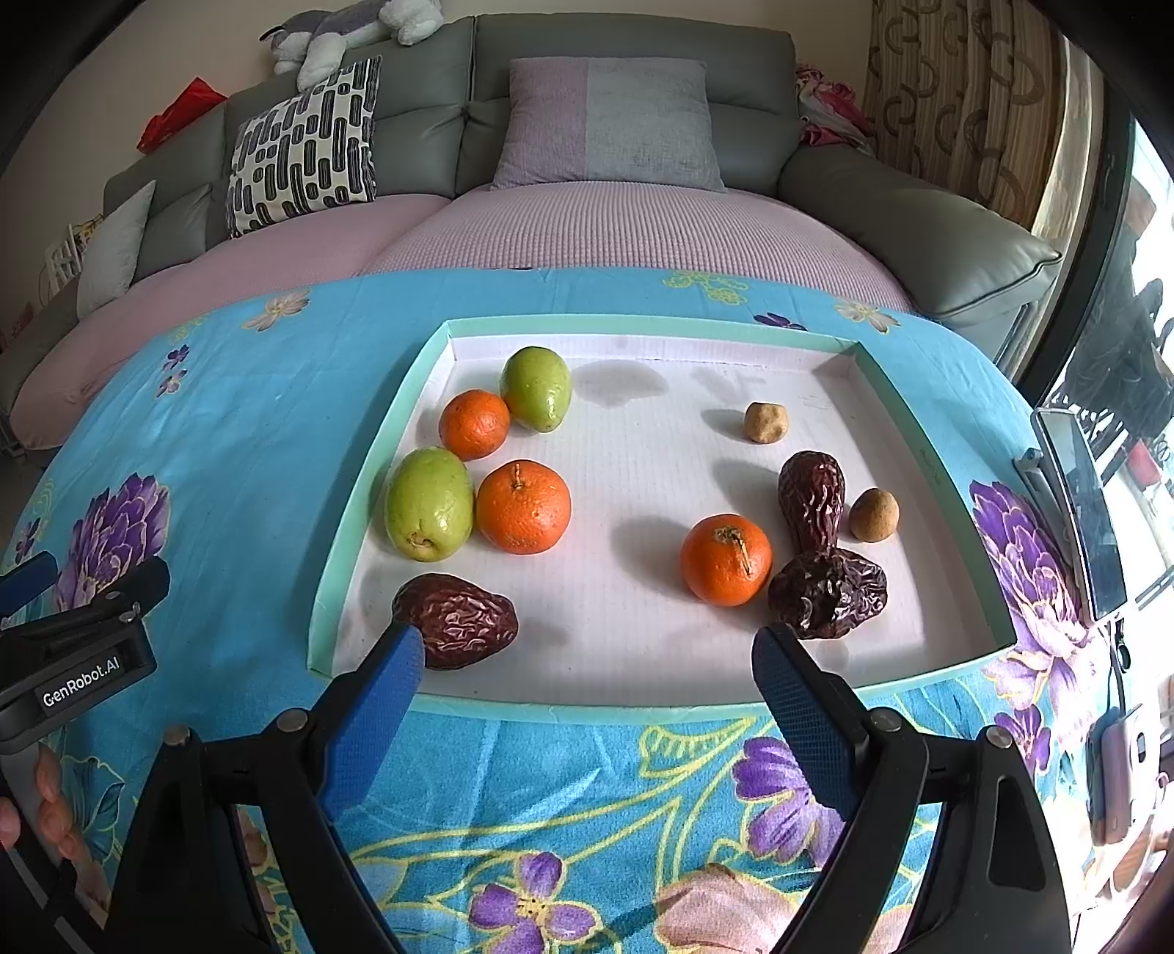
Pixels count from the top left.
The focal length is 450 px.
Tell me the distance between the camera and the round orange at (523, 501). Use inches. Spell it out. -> Seven inches.
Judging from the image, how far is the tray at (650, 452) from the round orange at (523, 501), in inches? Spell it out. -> Three inches.
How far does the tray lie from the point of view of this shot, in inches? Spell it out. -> Nine inches.
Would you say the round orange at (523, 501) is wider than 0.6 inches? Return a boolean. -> True
